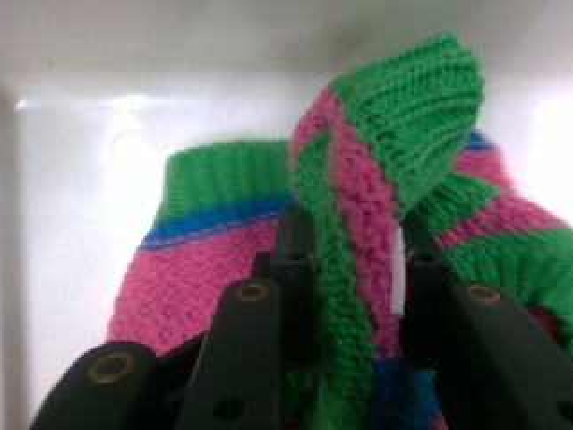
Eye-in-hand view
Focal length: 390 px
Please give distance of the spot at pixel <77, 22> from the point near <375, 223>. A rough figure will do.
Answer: 0.08 m or so.
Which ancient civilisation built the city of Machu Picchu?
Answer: The Inca civilisation
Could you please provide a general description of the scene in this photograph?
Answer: A black two-fingered gripper is holding a knitted textile item with green, pink and blue areas. The item is bunched up between the fingers, and more knitted fabric is visible on either side. The surroundings are a plain, whitish surface resembling the inside of a tray or basin.
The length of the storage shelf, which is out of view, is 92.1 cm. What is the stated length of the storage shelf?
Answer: 92.1 cm
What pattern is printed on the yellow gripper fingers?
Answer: The gripper fingers are black rather than yellow, and no printed pattern is visible on them.
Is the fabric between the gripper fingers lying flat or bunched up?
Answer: The fabric between the fingers is bunched up.
